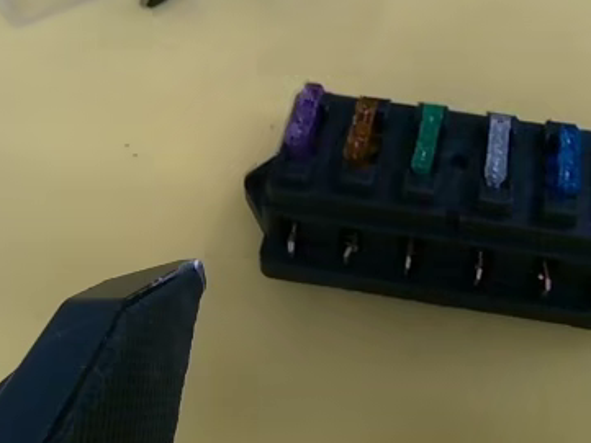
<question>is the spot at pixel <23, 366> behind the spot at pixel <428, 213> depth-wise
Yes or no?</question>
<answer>no</answer>
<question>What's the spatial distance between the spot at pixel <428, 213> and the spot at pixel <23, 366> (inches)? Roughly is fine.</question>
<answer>4</answer>
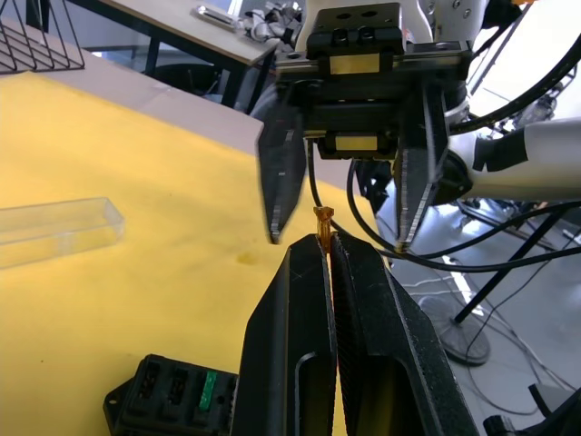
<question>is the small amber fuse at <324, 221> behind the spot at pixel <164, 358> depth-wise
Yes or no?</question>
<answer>no</answer>
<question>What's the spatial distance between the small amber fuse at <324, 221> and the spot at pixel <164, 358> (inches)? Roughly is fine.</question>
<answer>6</answer>
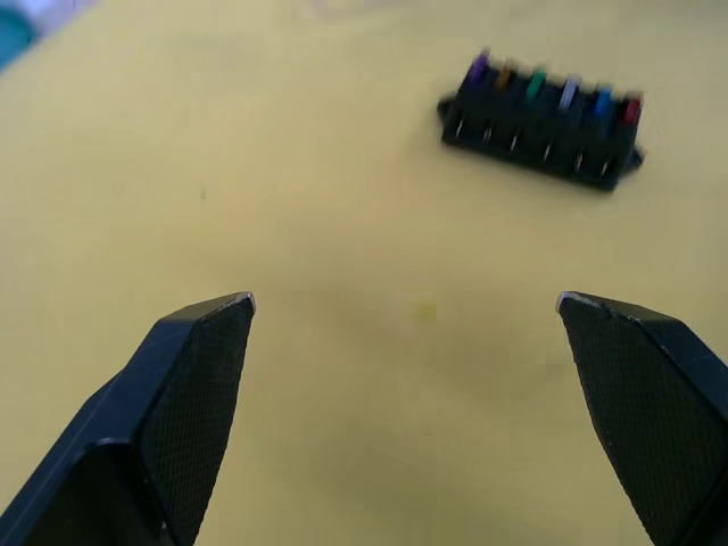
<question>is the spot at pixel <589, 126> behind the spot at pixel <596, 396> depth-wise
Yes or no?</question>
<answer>yes</answer>
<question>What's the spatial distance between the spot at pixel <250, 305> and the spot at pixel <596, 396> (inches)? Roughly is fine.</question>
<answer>3</answer>
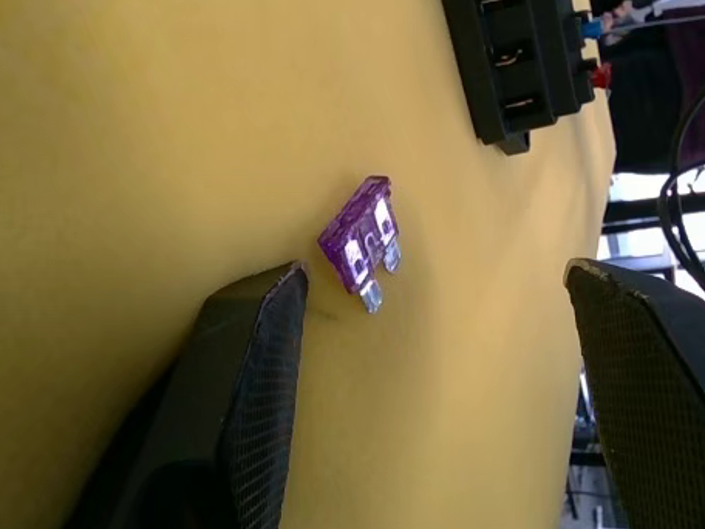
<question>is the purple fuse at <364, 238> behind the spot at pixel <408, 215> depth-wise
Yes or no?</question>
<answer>no</answer>
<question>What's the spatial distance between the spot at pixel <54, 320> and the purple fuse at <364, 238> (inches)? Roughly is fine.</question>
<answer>2</answer>
